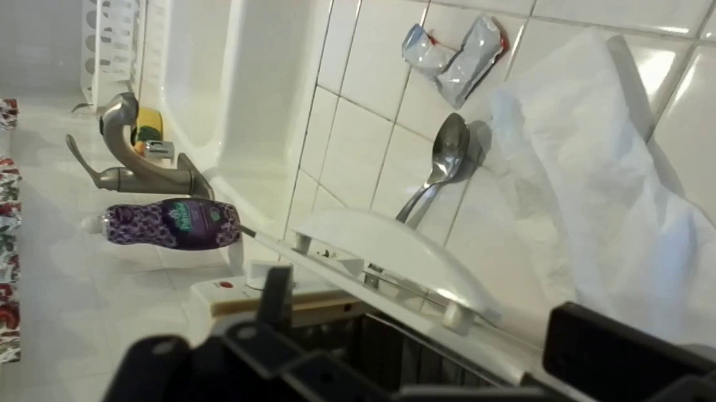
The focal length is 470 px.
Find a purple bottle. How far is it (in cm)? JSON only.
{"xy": [177, 223], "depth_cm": 76.8}
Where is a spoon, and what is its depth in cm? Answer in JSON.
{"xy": [450, 143], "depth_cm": 38.8}
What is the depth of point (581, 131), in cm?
29.0
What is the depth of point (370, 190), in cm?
51.0
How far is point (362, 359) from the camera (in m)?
0.345
